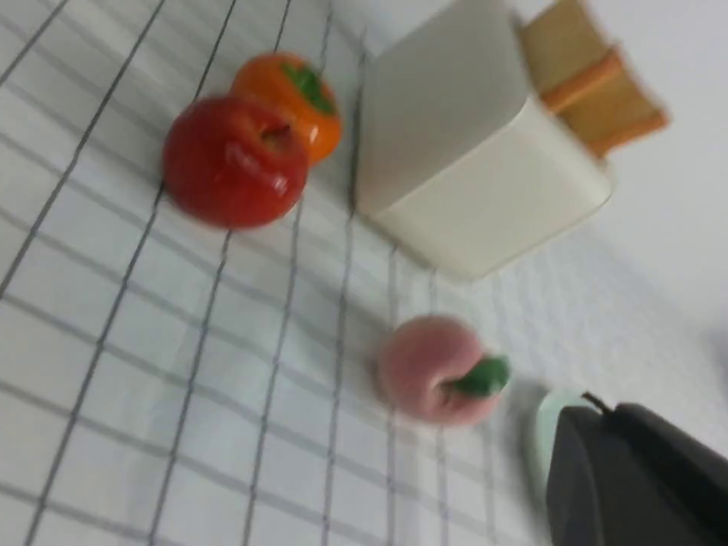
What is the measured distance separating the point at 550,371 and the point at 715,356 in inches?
25.35

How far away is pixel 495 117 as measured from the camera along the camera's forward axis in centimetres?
45.8

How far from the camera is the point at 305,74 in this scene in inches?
17.81

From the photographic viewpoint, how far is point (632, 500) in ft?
0.292

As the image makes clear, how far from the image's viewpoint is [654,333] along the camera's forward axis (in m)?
0.962

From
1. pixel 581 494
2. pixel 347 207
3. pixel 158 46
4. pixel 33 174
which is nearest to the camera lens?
pixel 581 494

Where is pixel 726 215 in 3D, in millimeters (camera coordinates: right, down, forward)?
(494, -78, 961)

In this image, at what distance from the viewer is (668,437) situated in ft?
0.343

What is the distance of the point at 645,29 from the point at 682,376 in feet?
1.539

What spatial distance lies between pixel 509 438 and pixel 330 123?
10.90 inches

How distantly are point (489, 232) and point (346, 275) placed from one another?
110 millimetres

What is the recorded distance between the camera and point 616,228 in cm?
98.7

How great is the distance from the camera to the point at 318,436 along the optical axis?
384mm

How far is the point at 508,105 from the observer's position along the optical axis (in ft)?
1.497

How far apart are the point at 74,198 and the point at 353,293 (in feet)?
0.667

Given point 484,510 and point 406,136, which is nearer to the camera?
point 484,510

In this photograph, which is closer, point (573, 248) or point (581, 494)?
point (581, 494)

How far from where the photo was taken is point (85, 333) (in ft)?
0.999

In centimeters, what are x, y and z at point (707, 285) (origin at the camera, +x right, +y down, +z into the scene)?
(51.6, 1.9, 105.7)

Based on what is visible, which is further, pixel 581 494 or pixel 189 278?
pixel 189 278

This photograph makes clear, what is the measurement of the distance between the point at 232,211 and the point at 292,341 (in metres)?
0.092

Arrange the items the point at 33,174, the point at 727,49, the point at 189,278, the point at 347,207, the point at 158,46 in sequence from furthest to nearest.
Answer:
1. the point at 727,49
2. the point at 347,207
3. the point at 158,46
4. the point at 189,278
5. the point at 33,174

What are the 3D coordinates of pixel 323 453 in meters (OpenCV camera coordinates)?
(-0.023, 0.101, 0.381)
